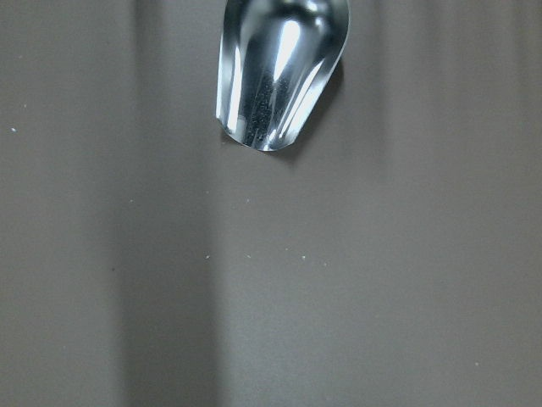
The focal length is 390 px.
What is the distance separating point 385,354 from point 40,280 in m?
0.308

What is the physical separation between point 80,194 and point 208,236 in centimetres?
11.7

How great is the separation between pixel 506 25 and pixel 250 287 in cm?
31.4

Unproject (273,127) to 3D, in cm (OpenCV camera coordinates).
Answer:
(0.2, -6.1, 32.1)

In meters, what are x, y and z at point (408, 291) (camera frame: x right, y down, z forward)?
(0.118, 0.077, 0.339)

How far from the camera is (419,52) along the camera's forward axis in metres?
0.334

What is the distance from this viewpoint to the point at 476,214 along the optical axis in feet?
1.106

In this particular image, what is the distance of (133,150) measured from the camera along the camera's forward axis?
339mm

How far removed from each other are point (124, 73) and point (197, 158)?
3.78 inches

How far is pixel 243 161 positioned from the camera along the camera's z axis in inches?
13.30

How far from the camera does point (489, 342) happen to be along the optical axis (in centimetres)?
34.0

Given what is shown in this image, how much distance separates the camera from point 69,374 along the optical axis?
34.3cm

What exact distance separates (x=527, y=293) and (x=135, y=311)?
1.119ft

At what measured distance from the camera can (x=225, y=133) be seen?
0.337 metres

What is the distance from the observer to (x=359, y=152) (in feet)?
1.105

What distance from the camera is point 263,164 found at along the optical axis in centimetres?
33.8

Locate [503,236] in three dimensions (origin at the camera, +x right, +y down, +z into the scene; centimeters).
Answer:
(19.9, 2.9, 33.7)
